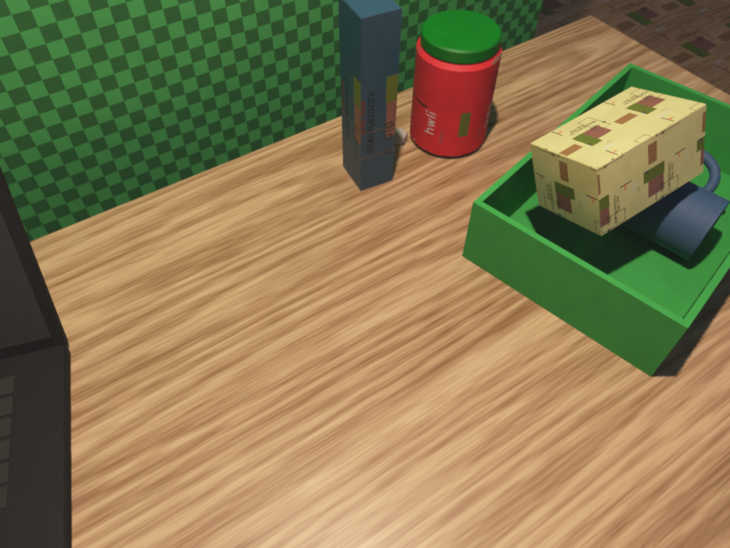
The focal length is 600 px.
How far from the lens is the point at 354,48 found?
0.54 metres

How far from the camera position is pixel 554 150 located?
0.51m

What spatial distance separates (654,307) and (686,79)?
46.9 centimetres

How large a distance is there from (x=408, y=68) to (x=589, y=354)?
54.3cm

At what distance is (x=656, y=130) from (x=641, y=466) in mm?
268

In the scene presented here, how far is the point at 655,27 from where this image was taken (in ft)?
7.15

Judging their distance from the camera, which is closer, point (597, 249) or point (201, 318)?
point (201, 318)

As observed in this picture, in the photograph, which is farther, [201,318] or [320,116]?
[320,116]

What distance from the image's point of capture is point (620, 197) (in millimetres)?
503

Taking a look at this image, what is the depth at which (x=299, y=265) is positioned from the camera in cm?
59.2

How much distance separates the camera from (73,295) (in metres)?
0.57

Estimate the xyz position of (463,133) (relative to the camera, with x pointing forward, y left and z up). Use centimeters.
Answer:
(66.2, -10.8, 15.4)

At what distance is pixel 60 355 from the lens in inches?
20.20

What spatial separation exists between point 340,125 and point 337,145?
0.122 feet

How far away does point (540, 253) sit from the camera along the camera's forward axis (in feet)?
1.71

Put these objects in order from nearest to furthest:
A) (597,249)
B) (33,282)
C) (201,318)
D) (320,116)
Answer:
1. (33,282)
2. (201,318)
3. (597,249)
4. (320,116)

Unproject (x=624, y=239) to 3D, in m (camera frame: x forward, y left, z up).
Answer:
(0.612, -0.263, 0.035)
